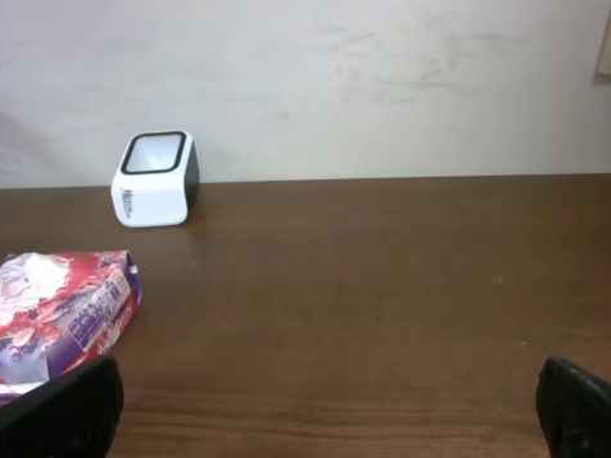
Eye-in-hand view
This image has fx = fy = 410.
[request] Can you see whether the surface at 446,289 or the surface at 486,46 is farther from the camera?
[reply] surface at 486,46
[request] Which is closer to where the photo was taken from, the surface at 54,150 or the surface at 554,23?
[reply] surface at 554,23
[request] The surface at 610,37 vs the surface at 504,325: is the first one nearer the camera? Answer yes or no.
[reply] no
